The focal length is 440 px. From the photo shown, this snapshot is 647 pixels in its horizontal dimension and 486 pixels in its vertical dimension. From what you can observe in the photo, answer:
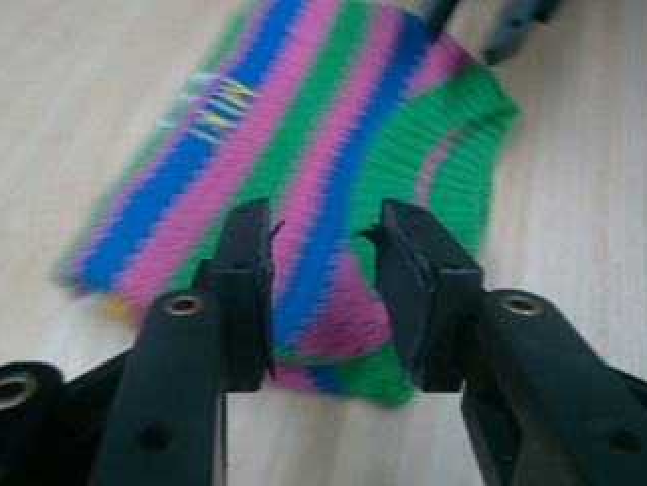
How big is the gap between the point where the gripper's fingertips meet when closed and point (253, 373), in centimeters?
4.1

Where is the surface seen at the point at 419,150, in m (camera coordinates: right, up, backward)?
(0.038, 0.037, -0.181)

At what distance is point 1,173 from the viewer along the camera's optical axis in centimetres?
18.5

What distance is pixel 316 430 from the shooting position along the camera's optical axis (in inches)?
5.23

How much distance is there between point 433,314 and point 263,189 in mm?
106

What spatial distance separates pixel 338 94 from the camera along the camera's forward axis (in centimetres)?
19.2

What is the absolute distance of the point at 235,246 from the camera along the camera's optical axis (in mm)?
84

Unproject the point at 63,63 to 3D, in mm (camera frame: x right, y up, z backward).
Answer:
(-138, 95, -222)

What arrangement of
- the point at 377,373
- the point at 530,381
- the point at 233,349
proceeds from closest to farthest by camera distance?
the point at 530,381, the point at 233,349, the point at 377,373

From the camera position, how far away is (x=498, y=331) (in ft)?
0.226

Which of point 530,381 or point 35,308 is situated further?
point 35,308

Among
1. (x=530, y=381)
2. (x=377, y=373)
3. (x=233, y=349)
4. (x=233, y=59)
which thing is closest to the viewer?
(x=530, y=381)

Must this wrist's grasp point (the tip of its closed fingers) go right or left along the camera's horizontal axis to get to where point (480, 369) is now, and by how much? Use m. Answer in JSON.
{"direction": "right", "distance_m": 0.025}

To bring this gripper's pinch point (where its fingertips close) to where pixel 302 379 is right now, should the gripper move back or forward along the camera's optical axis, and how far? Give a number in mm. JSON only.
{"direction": "forward", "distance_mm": 25}

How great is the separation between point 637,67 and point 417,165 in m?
0.123

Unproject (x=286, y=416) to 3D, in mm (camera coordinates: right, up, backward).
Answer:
(-12, -53, -134)

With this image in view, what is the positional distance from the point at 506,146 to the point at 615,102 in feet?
0.188

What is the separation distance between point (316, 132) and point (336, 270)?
64 mm

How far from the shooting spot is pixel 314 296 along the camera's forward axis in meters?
0.143

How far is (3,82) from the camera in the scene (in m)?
0.216

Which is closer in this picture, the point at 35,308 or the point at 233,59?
the point at 35,308

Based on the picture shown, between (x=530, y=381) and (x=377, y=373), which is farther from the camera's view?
(x=377, y=373)

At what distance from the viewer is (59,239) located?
0.167 meters

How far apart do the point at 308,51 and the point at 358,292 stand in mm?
121

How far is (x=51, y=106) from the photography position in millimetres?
206

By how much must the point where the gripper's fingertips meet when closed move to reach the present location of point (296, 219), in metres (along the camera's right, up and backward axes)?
(-0.012, 0.011, -0.051)
